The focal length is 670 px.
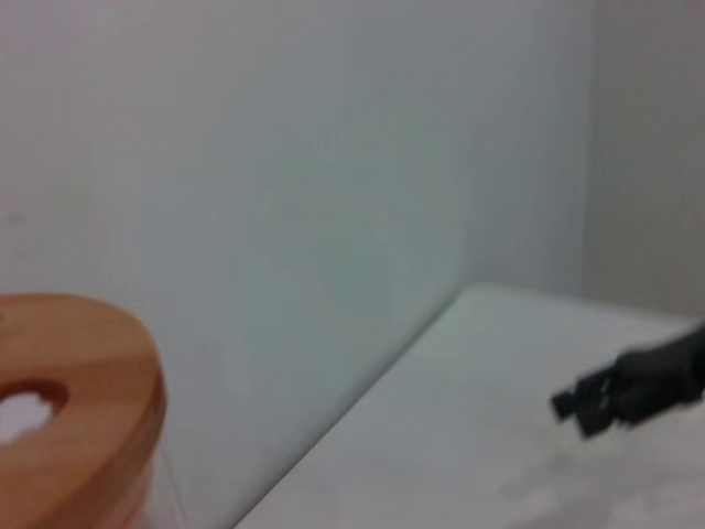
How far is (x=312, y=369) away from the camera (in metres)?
0.622

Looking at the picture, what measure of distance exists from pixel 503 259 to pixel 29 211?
0.689m

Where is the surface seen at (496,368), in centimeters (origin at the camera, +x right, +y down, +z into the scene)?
(16.0, 10.7, 71.0)

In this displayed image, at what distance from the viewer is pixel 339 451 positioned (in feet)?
2.039

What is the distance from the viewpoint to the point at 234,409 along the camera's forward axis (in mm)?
544

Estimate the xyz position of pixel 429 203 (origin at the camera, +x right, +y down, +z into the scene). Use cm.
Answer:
(9.4, -7.2, 75.4)

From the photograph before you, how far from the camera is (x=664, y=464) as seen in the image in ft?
1.857

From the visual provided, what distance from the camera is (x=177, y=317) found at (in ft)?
1.588

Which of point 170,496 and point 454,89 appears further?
point 454,89

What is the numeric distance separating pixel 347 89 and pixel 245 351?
24.9 centimetres

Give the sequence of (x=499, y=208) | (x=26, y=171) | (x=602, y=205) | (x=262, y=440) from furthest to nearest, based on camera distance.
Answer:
(x=602, y=205), (x=499, y=208), (x=262, y=440), (x=26, y=171)

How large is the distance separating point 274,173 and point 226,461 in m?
0.237

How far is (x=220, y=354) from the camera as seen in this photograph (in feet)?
1.719

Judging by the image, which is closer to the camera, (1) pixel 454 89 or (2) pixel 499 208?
(1) pixel 454 89

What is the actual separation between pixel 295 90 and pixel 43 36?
0.214 meters

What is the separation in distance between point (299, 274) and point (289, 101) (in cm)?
14.7

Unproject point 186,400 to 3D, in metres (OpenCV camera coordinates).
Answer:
(-0.118, 0.099, 0.502)

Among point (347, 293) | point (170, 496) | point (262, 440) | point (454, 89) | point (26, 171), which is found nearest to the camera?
point (26, 171)

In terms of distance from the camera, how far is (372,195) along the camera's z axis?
0.662 m

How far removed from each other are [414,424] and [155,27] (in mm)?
416

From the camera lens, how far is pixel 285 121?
1.786 feet

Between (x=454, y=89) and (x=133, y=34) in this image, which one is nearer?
(x=133, y=34)

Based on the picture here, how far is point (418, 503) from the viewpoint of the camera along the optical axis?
556 mm
